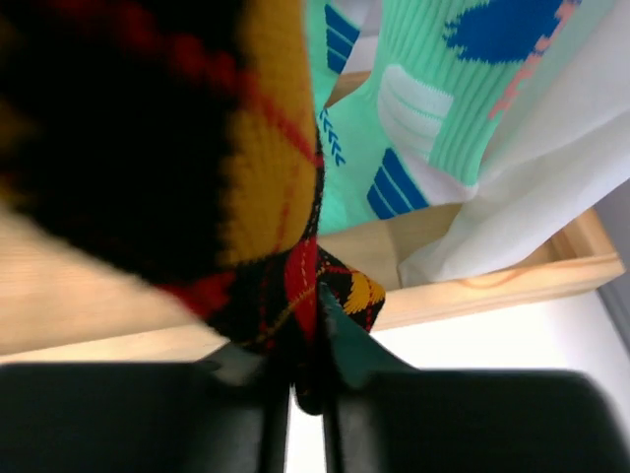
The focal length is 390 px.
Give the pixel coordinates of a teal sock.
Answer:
(423, 109)

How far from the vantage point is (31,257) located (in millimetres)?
339

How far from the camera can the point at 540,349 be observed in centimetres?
30.4

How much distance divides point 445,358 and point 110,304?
277 mm

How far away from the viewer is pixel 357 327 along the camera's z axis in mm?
102

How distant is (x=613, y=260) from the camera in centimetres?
28.1

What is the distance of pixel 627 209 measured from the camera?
12.58 inches

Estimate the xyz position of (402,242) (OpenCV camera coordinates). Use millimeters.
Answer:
(77, 3, 343)

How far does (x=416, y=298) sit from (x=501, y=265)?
6.0 cm

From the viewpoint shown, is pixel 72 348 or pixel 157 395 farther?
pixel 72 348

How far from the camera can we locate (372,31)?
0.479 m

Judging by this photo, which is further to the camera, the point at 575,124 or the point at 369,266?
the point at 369,266

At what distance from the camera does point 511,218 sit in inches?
8.00

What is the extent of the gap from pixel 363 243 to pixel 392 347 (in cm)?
9.1

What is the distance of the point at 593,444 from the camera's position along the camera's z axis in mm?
31

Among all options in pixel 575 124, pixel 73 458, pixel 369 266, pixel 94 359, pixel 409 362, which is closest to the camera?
pixel 73 458

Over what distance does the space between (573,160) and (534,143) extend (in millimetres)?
16

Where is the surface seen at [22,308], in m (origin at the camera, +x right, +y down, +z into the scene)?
(-0.245, 0.058, 0.319)
